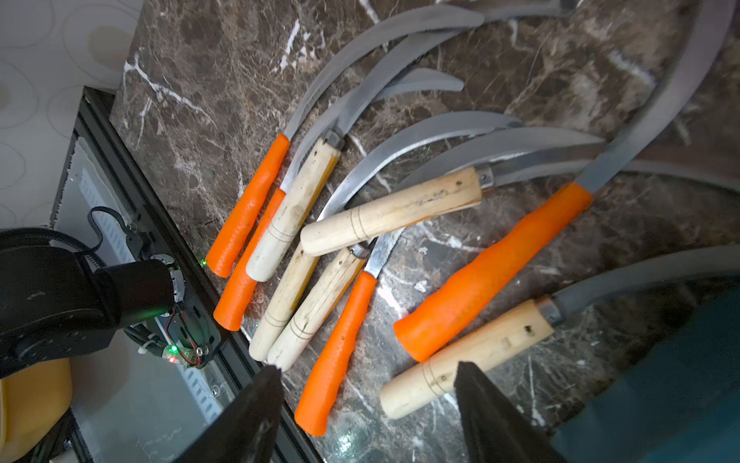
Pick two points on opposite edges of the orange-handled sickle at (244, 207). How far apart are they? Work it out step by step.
Physical size ≈ 14.4 cm
Edge pixels: (214, 272), (280, 133)
Size in pixels = √((280 − 214)² + (272 − 133)²) = 154 px
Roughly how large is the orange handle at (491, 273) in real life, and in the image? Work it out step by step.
Physical size ≈ 14.4 cm
Edge pixels: (404, 347), (589, 193)
Size in pixels = √((589 − 404)² + (347 − 193)²) = 241 px
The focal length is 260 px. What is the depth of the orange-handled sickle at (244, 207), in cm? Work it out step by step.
Distance = focal length × physical size ÷ size in pixels = 260 × 14.4 ÷ 154 = 24.3 cm
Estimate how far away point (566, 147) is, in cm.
14.9
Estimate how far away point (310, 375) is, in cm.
23.3
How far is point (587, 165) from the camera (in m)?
0.144
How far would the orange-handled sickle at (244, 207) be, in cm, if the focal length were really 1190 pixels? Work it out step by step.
Distance = focal length × physical size ÷ size in pixels = 1190 × 14.4 ÷ 154 = 111.3 cm
